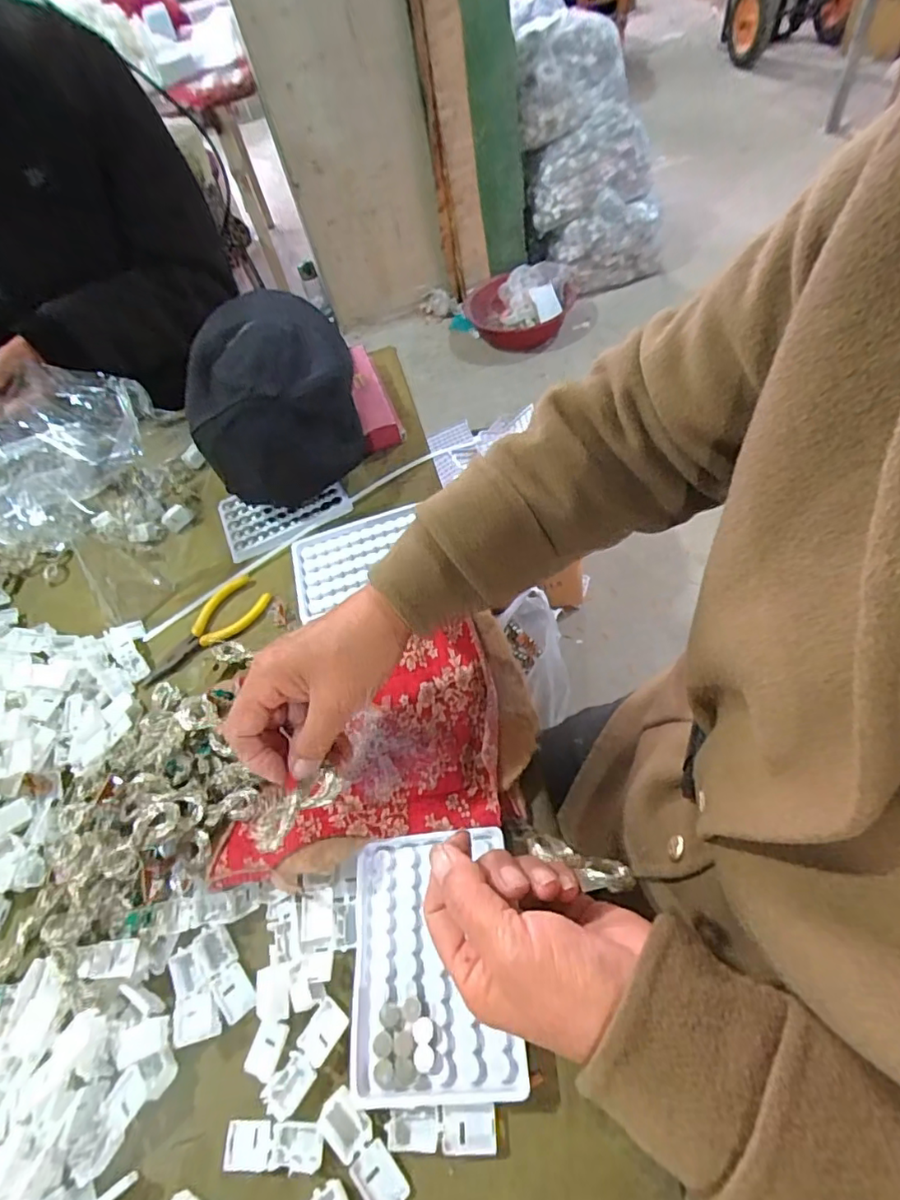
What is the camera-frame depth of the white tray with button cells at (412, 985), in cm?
32.2
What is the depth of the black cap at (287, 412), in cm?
58.2
